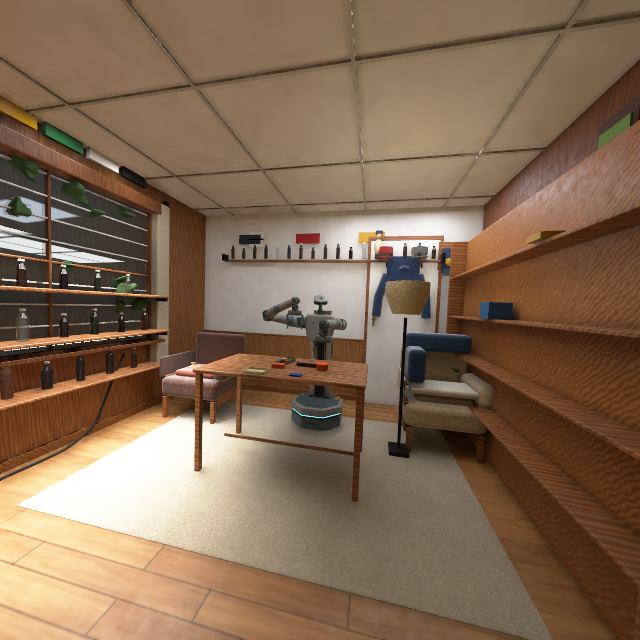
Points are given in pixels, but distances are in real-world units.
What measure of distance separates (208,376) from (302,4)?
2.904 metres

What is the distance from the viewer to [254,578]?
1237mm

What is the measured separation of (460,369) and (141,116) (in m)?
3.605

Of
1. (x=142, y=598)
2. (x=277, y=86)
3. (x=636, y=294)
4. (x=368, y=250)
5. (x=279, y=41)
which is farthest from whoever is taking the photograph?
(x=368, y=250)

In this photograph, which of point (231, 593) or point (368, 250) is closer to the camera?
point (231, 593)

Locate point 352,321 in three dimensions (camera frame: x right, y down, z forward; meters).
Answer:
(0.461, 0.021, 3.650)

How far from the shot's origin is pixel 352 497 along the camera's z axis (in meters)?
1.746

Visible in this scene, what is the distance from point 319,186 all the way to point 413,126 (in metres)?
1.230

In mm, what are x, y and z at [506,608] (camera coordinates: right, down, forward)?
(830, 1284, 1145)

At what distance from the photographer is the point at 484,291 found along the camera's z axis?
249.9 centimetres

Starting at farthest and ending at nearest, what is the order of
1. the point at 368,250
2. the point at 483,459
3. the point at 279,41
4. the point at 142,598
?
the point at 368,250 → the point at 483,459 → the point at 279,41 → the point at 142,598

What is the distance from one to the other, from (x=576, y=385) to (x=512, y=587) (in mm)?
1032

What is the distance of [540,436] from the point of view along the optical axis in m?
1.588

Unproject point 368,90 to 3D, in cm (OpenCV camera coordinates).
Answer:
(30.4, -143.7, 160.9)

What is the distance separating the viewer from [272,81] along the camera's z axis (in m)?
1.571

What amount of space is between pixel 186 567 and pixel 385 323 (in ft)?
9.727

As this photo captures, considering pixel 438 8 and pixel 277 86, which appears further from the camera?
pixel 277 86

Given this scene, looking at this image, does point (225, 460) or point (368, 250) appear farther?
point (368, 250)

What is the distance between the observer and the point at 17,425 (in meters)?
1.990

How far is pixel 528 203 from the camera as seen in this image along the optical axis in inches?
72.29

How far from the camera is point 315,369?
2058 mm

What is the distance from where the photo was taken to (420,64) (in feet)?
4.680

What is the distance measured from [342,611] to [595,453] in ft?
4.444
